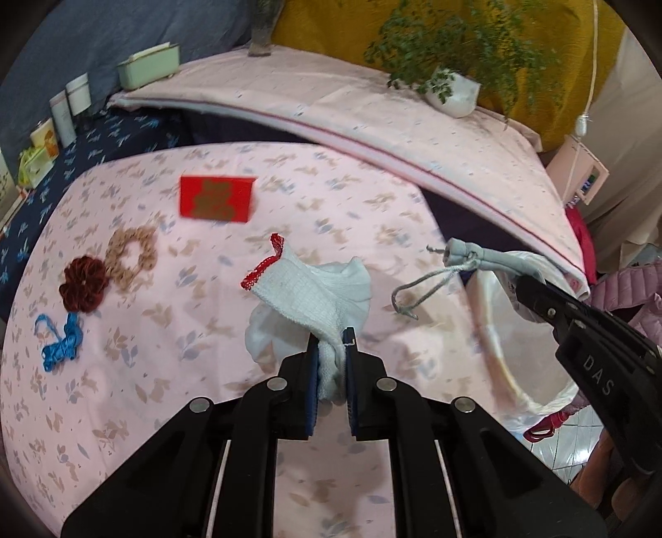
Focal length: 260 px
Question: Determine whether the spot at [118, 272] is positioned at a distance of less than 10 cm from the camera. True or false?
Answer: False.

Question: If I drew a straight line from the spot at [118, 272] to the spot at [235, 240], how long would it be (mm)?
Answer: 143

